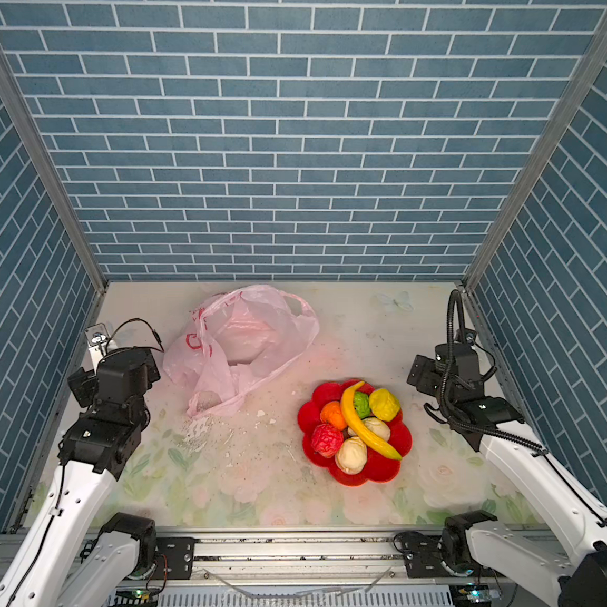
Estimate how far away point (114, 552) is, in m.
0.598
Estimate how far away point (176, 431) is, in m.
0.921
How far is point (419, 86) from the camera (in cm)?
82.9
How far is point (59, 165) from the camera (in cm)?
96.5
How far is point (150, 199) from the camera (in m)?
1.038
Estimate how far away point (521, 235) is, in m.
1.025
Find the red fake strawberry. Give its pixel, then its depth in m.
(326, 438), 0.833 m
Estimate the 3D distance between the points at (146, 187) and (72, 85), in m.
0.261
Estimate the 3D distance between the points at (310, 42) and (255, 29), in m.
0.111
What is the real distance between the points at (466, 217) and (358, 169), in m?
0.365
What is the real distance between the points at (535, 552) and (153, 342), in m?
0.924
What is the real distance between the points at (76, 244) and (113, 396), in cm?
75.2
